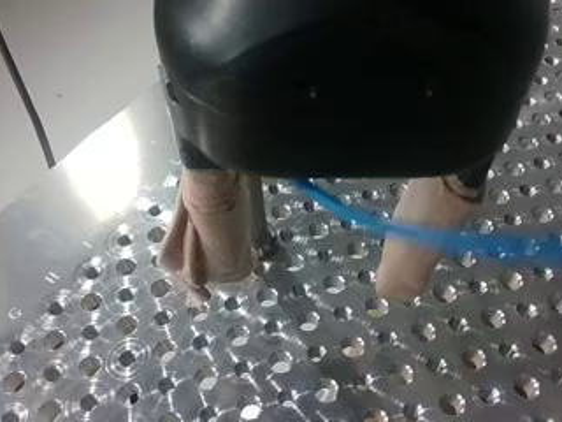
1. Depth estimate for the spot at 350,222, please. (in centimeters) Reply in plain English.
The spot at 350,222 sits about 24.0 cm away.
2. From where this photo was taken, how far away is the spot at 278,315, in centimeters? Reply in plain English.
I'd estimate 21.3 cm.
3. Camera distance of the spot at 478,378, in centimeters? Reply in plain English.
It's about 19.3 cm away.
